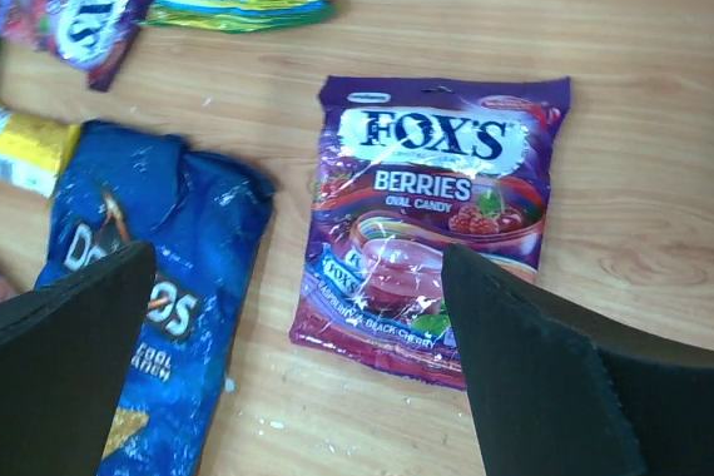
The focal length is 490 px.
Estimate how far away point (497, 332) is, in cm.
10.6
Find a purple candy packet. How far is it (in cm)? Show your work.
Location: (434, 163)
Opposite edges: (410, 376), (447, 80)
Apparent size = √((447 - 410)² + (376 - 80)²) = 298 px
True size ≈ 16.7 cm
Distance from the camera = focal length · true size / apparent size = 490 · 16.7 / 298 = 27.5 cm
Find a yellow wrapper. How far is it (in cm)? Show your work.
Location: (21, 149)
Opposite edges: (12, 183), (32, 117)
Apparent size = √((32 - 12)² + (183 - 117)²) = 69 px
True size ≈ 5.4 cm
Distance from the camera = focal length · true size / apparent size = 490 · 5.4 / 69 = 38.3 cm
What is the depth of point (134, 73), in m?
0.361
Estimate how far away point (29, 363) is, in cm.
8.5
